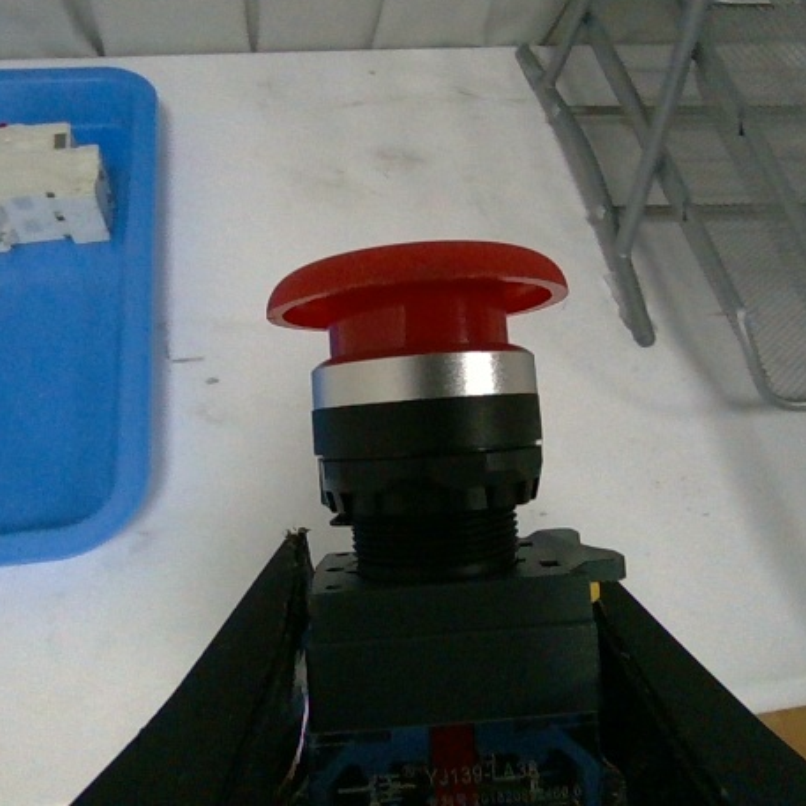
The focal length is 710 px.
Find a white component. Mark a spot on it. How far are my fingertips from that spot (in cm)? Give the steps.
Where the fingertips would meet: at (426, 542), depth: about 10.2 cm
White component: at (37, 189), depth: about 38.8 cm
Forward = object depth - fingertip depth = 38.8 - 10.2 = 28.6 cm
Right of the fingertips: about -19.0 cm
Down from the fingertips: about -13.5 cm
Straight-line distance = sqrt(forward^2 + right^2 + down^2) = sqrt(28.6^2 + (-19.0)^2 + (-13.5)^2) = 36.9 cm
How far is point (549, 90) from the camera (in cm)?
51.8
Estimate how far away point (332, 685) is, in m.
0.075
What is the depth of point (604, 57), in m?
0.461
